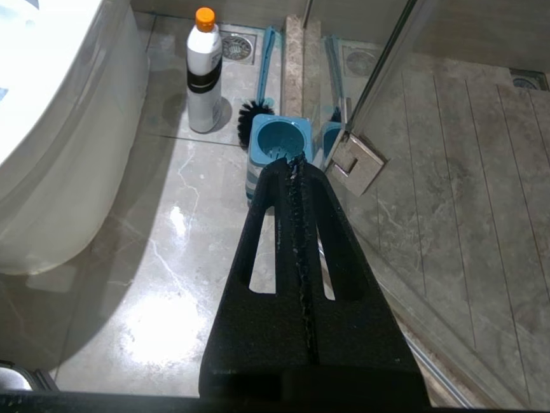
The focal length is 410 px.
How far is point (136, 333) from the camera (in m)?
0.672
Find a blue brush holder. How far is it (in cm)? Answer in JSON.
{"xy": [281, 133], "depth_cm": 71.8}
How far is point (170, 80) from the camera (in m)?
0.910
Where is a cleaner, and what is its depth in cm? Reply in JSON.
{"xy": [205, 37], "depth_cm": 68.5}
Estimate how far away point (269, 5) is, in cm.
95.1
